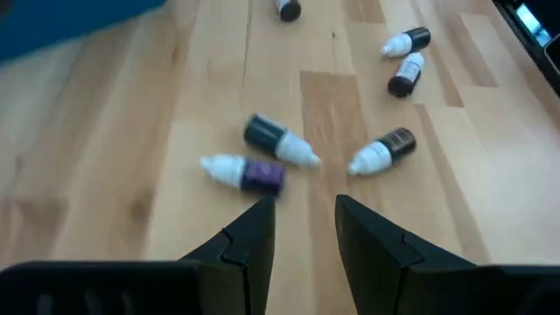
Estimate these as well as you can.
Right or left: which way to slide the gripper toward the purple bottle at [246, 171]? Left.
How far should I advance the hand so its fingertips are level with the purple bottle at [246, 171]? 45 mm.
